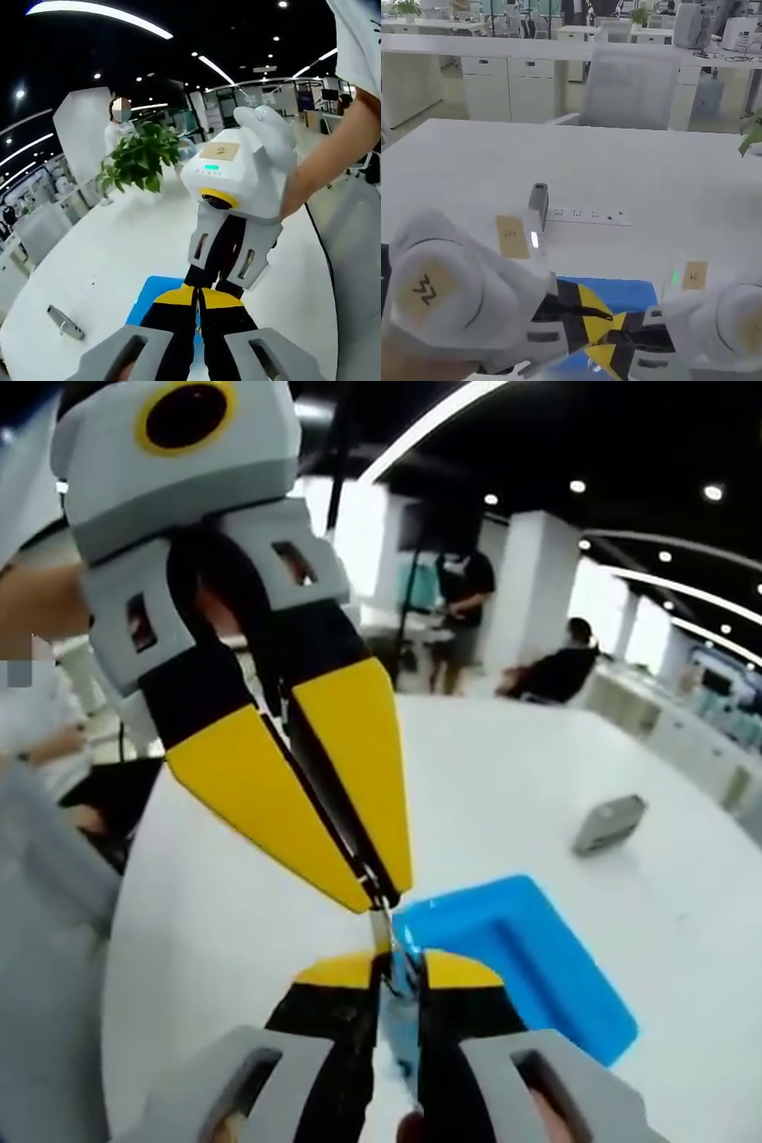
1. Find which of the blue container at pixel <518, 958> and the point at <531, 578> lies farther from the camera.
point at <531, 578>
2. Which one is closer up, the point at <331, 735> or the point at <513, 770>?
point at <331, 735>
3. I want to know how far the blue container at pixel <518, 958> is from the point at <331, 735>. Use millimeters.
256
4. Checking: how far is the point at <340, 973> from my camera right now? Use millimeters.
79
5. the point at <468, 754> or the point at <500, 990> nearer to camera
point at <500, 990>
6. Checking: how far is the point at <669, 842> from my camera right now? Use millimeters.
388
